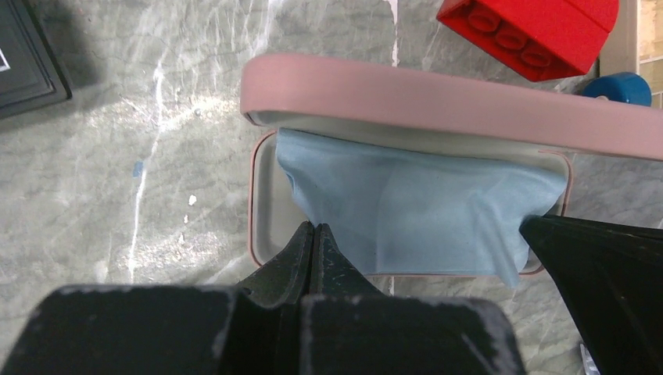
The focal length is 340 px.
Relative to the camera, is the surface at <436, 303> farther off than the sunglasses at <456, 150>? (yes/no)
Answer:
sunglasses not visible
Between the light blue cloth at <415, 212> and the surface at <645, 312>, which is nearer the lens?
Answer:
surface at <645, 312>
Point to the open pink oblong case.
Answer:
<438, 97>
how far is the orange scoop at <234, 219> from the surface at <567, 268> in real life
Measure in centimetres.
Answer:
orange scoop not found
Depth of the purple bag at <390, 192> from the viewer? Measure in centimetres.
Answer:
no purple bag in view
